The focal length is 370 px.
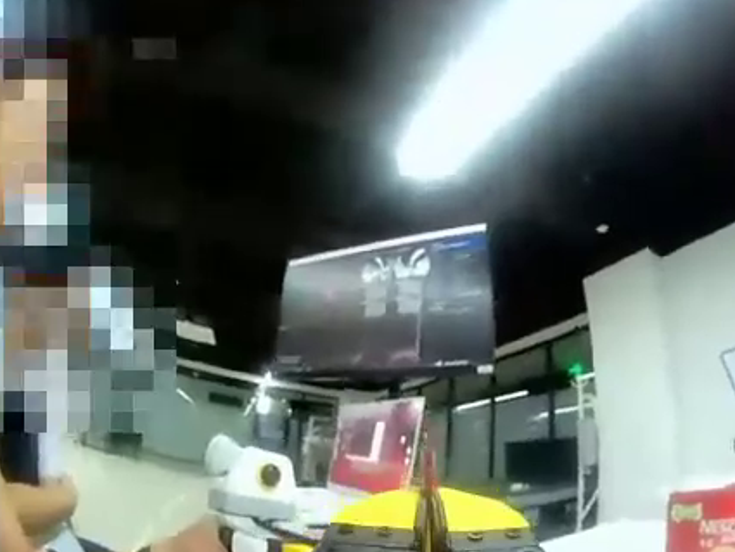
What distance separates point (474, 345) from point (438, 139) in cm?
138.0

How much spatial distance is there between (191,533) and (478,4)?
1.881m

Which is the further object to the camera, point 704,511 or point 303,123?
point 303,123

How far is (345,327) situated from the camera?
0.895m

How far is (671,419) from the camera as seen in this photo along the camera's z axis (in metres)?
1.674

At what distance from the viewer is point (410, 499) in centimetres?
8.9

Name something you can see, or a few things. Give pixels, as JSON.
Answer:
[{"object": "pouch", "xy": [428, 473]}]

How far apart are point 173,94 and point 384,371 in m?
2.129

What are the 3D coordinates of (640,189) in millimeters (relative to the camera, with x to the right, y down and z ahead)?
(1744, -630, 1864)

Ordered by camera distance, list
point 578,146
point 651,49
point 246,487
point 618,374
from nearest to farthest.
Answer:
1. point 246,487
2. point 651,49
3. point 578,146
4. point 618,374

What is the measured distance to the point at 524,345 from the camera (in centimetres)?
389.6

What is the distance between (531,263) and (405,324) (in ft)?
7.626

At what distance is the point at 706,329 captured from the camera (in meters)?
1.739

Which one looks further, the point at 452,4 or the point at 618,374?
the point at 618,374

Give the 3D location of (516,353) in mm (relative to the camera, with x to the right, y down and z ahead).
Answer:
(1761, 920, 4033)

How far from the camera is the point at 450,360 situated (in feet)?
2.372

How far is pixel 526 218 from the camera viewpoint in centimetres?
236.1

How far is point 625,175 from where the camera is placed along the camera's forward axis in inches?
71.74
